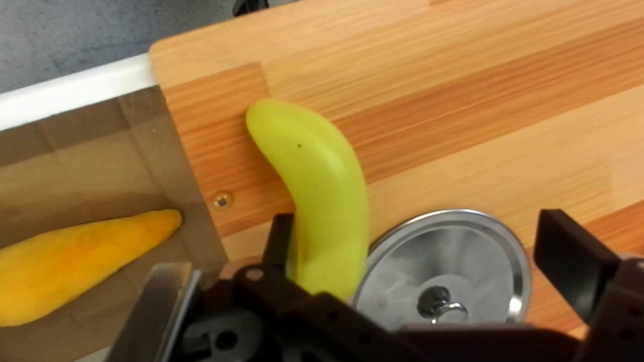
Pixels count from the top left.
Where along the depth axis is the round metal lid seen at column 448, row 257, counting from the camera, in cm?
19.9cm
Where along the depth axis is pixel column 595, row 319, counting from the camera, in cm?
8.7cm
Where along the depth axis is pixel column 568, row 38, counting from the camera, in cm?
18.3cm
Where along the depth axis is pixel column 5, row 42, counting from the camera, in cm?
61.0cm
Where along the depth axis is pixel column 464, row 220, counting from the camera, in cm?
19.3cm
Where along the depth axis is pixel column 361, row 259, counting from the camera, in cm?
16.8cm
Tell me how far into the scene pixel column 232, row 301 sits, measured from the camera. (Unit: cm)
11.2cm
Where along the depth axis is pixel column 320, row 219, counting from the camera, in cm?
15.9cm
